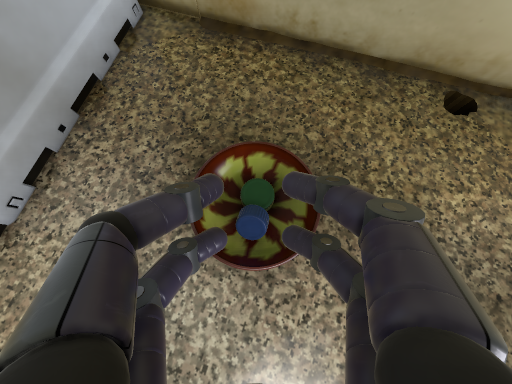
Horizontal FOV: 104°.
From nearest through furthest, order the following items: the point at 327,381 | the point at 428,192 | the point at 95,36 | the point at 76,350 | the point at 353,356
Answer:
the point at 76,350 → the point at 353,356 → the point at 327,381 → the point at 428,192 → the point at 95,36

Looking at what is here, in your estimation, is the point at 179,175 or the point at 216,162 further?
the point at 179,175

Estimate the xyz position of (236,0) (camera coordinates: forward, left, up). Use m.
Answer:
(0.273, 0.027, 0.260)

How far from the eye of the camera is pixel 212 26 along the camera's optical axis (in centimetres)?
30.5

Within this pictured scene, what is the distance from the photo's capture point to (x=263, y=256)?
19.0cm

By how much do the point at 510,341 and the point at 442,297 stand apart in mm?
273

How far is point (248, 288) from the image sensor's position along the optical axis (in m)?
0.202

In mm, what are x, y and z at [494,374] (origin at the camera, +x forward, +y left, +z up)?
(32, -37, -29)

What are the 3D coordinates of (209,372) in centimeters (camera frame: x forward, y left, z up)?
(18.3, 4.2, -16.4)

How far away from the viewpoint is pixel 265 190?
208mm

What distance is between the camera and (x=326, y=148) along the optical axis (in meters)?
0.247

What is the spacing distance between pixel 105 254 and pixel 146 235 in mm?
29

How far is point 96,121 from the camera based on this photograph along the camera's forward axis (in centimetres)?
25.9

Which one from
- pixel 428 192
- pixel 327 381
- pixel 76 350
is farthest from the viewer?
pixel 428 192

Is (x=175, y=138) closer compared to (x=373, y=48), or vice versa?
(x=175, y=138)

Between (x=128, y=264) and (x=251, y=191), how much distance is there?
0.150 m

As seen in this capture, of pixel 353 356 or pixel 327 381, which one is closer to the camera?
pixel 353 356

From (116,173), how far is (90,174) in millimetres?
31

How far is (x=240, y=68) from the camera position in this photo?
28.3cm

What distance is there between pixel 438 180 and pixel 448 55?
0.534ft

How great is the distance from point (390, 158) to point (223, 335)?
0.267m

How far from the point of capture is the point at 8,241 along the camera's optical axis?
216mm

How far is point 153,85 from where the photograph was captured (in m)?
0.275
